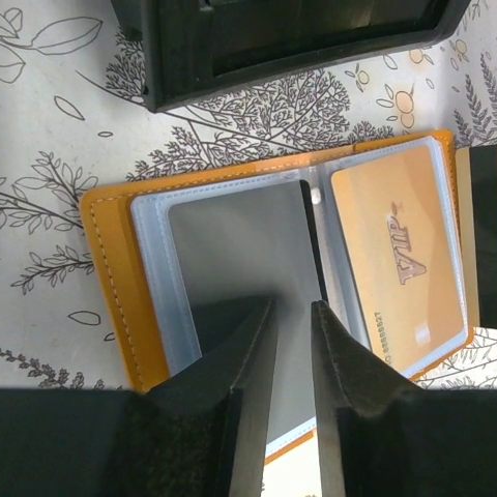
Moving the grey card near (241, 232) over to the tan credit card near (387, 201) requires a horizontal shift in the frame to the right.
The horizontal direction the tan credit card near (387, 201) must move in the image to reach the stitched orange-tan cover near (107, 220) is left.
